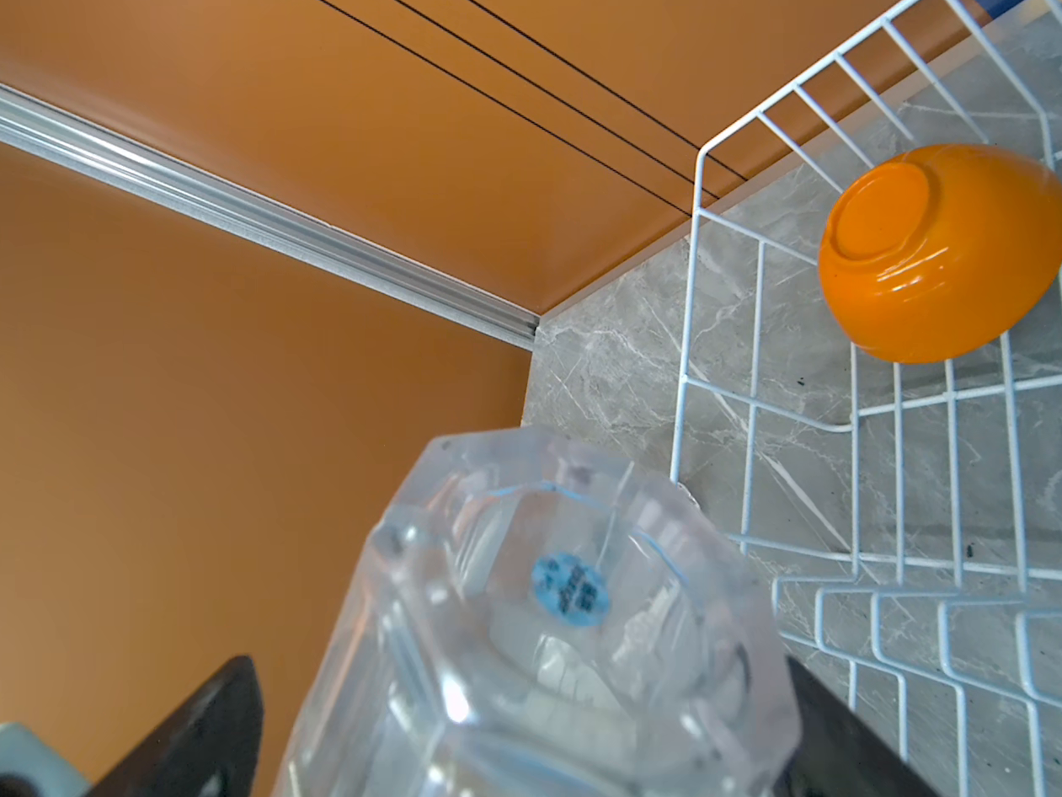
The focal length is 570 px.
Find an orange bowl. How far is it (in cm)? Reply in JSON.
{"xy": [951, 227], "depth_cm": 27.0}
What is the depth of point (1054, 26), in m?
0.328
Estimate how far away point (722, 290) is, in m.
0.509
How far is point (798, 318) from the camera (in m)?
0.426
